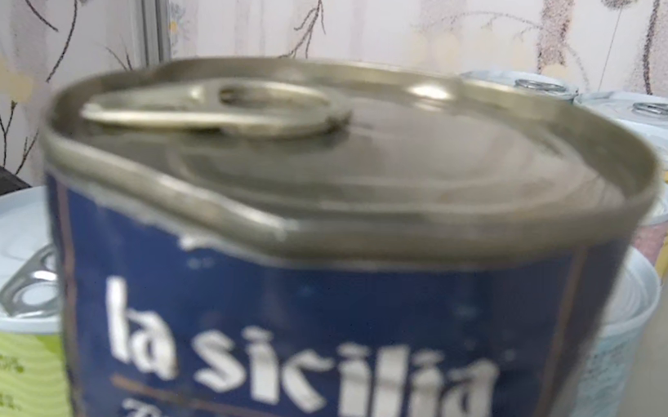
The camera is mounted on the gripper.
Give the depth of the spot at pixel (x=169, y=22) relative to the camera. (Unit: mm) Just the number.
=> 829
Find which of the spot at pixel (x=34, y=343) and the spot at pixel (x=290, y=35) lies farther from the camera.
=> spot at pixel (x=290, y=35)
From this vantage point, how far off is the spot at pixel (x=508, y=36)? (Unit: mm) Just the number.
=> 568
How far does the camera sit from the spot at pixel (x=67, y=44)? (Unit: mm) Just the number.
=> 748
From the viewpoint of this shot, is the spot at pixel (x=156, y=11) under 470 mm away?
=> nope
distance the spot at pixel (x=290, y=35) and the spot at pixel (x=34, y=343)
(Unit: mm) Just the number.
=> 654
